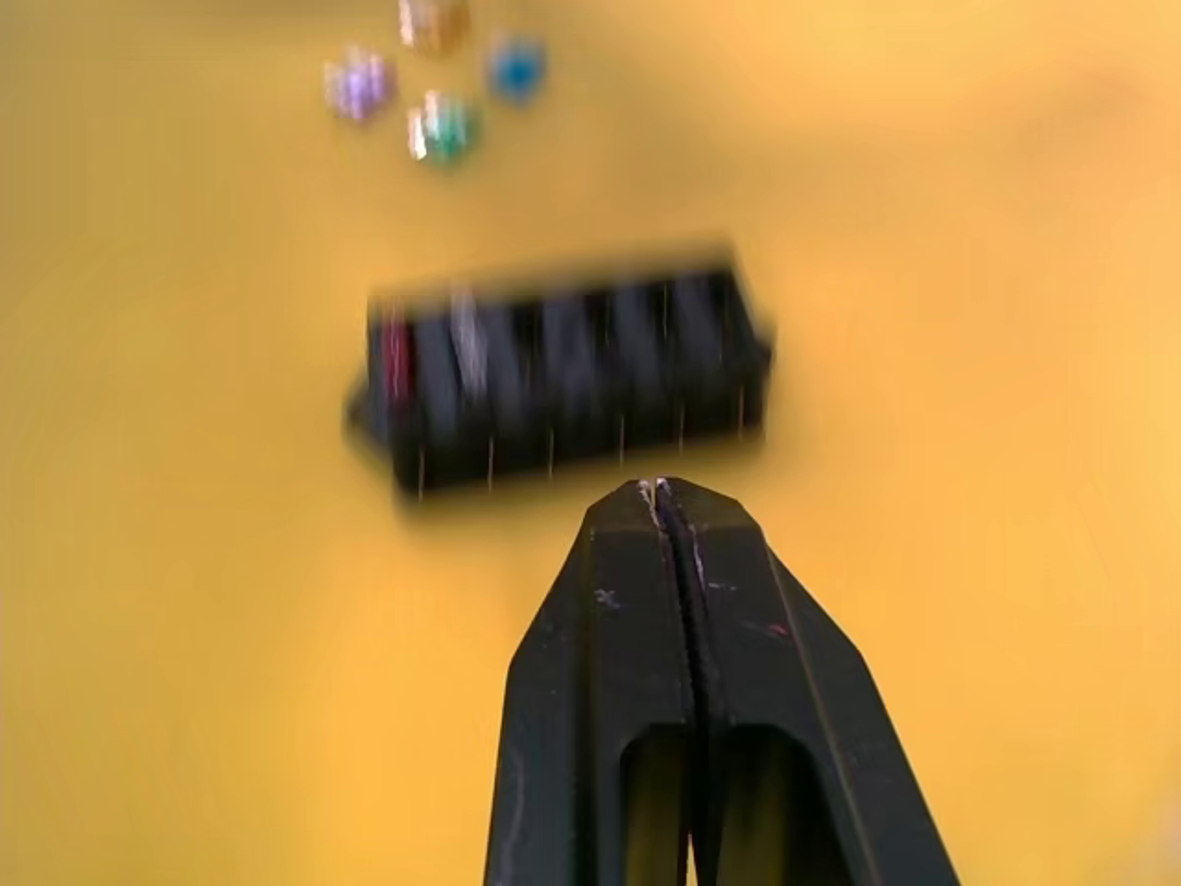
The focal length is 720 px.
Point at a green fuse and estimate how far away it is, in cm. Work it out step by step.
Location: (445, 120)
Opposite edges: (410, 122), (475, 137)
Span in the image = sqrt((475 - 410)^2 + (137 - 122)^2) = 67 px
Physical span ≈ 2.2 cm
Depth = focal length * physical span / span in the image = 720 * 2.2 / 67 = 23.6 cm
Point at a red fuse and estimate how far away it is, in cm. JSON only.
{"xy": [395, 336], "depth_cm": 16.4}
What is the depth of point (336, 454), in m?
0.18
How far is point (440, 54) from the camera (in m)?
0.25
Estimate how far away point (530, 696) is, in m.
0.06
